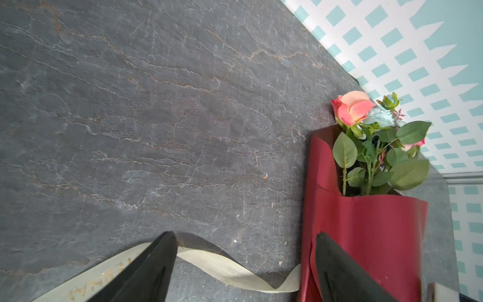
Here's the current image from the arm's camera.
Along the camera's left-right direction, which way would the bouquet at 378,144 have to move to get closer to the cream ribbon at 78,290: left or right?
left

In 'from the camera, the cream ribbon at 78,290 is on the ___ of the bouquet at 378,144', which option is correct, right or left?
left

